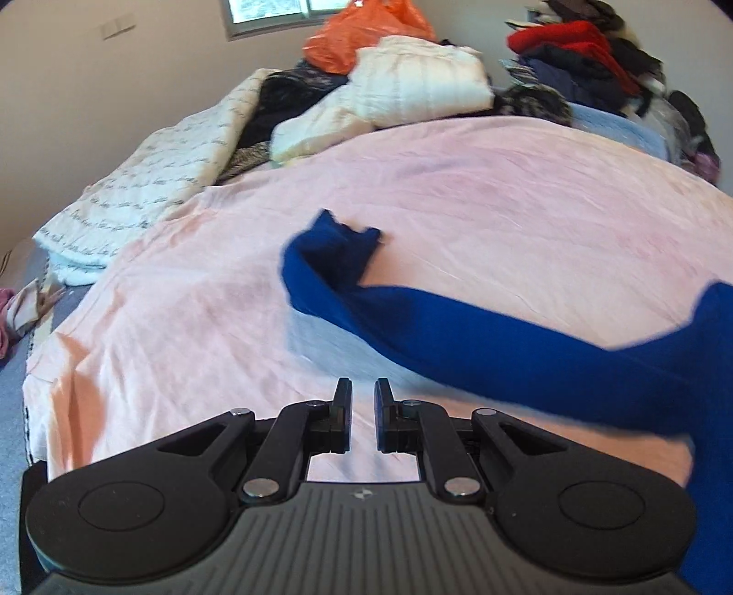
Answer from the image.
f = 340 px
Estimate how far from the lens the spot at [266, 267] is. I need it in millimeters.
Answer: About 289 millimeters.
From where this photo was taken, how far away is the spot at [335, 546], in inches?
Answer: About 1.7 inches.
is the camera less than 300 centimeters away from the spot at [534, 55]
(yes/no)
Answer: Yes.
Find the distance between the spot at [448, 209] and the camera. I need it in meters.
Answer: About 0.333 meters.
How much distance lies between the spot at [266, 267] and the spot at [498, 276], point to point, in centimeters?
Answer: About 19.3 centimeters.
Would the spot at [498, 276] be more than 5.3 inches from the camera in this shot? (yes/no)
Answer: Yes.
